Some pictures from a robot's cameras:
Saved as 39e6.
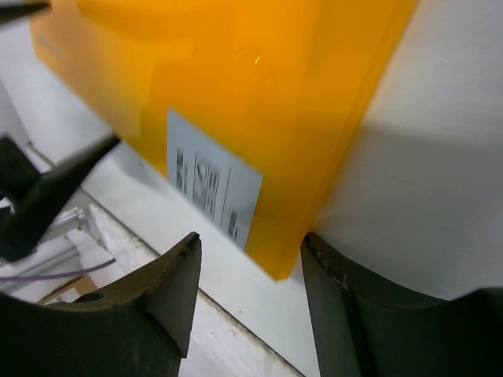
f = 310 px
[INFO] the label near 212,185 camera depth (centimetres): 18.0
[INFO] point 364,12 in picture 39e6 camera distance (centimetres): 8.8
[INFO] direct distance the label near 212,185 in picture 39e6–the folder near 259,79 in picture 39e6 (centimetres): 7.5
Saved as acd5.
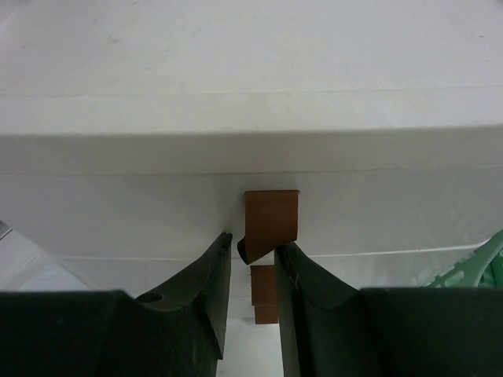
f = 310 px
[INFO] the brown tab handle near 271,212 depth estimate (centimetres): 12.6
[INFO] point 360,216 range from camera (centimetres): 14.4
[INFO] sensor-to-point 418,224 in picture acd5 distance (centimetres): 15.4
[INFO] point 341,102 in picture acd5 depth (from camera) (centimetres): 10.5
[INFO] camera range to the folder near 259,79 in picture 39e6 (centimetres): 12.4
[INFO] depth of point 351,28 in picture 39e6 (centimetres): 9.2
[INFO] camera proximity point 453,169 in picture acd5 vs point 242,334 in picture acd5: point 453,169 in picture acd5
